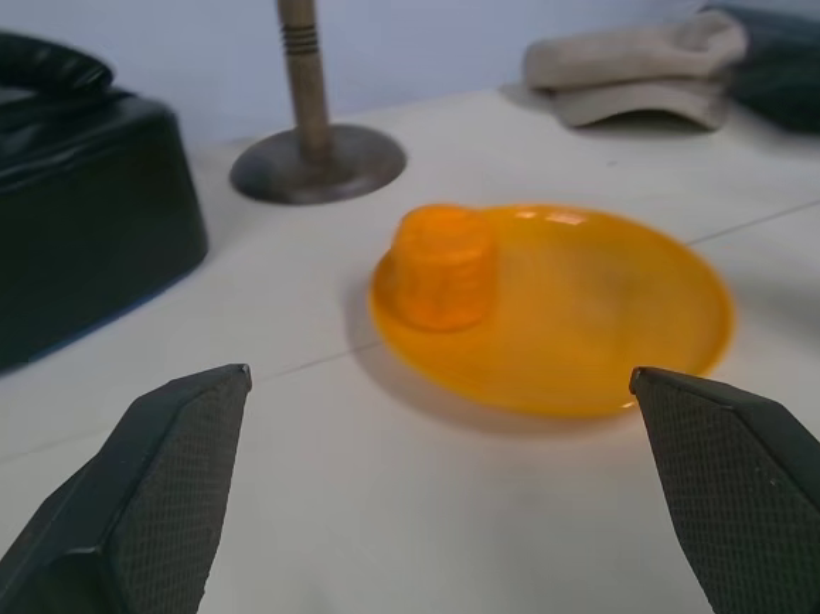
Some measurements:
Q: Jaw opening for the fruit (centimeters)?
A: 5.6 centimeters
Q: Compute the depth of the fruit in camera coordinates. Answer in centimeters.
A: 28.4 centimeters
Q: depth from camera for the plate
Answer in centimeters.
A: 30.8 centimeters
